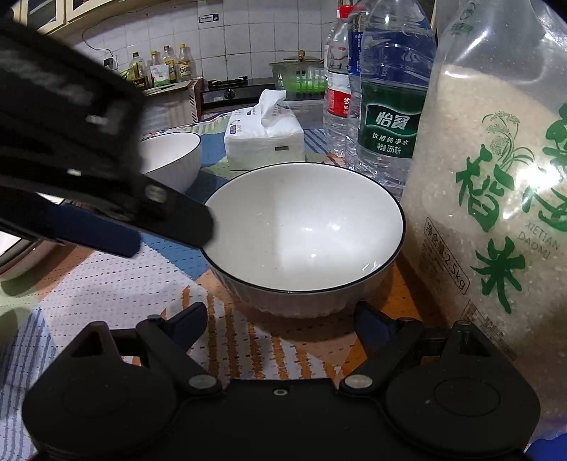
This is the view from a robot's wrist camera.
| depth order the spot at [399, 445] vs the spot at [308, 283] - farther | the spot at [308, 283] |
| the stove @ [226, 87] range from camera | 1.179 metres |
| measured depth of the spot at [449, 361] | 0.058 metres |
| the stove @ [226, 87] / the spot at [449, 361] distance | 1.447 metres |
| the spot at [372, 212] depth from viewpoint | 0.161 metres |
